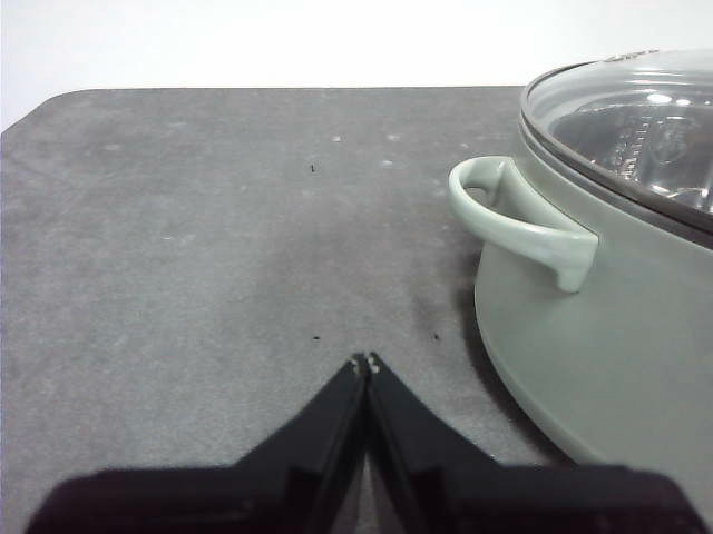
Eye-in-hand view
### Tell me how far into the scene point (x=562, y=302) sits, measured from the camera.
About 19.6 centimeters.

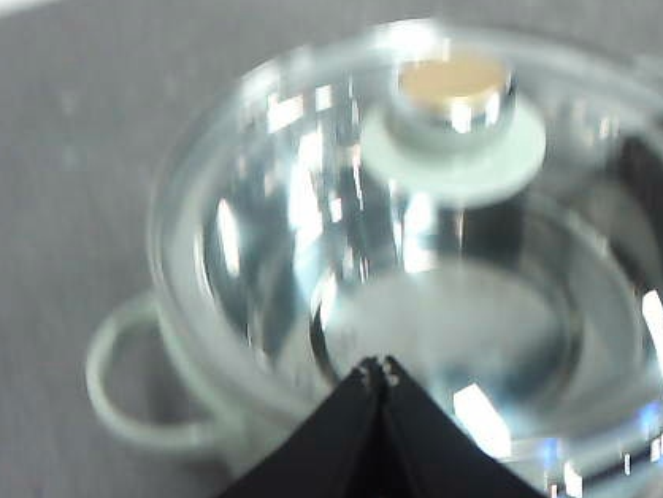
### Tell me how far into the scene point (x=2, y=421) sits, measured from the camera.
About 39.6 centimeters.

